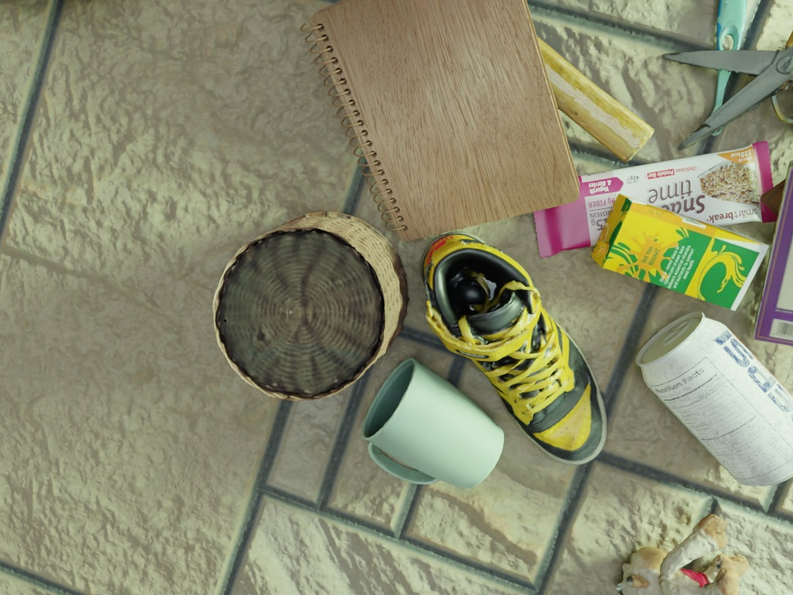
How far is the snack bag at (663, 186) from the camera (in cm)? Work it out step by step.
Edge pixels: (533, 217), (772, 178)
Actual size ≈ 20.9 cm
Apparent size = √((772 − 533)² + (217 − 178)²) = 242 px
Focal length ≈ 760 px
Depth = focal length × actual size ÷ apparent size = 760 × 20.9 ÷ 242 = 65.6 cm
